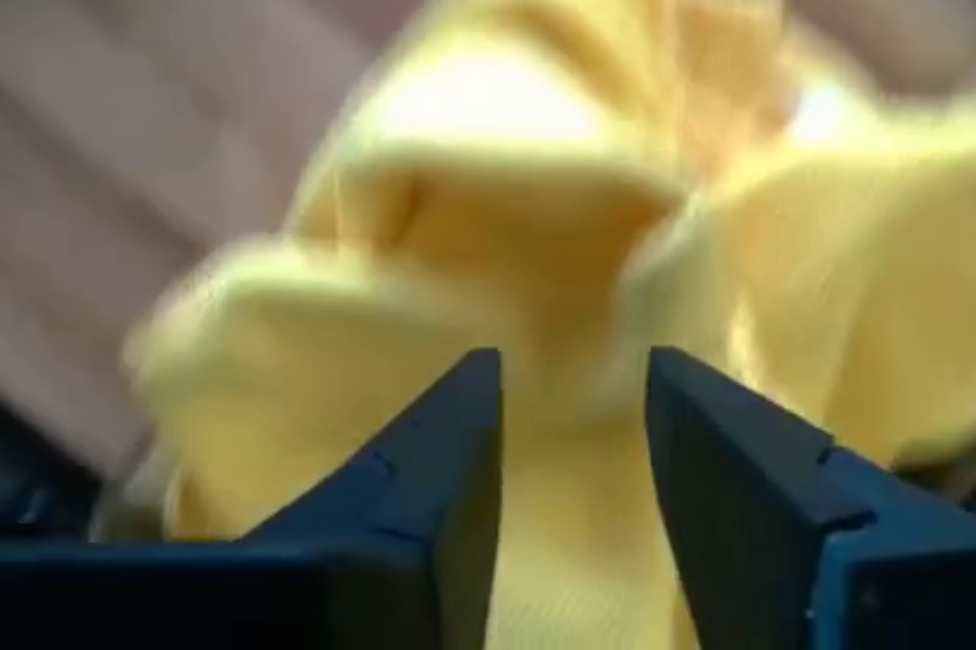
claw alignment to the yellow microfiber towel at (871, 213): 7 cm to the right; 0 cm up
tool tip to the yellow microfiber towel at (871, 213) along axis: 6 cm
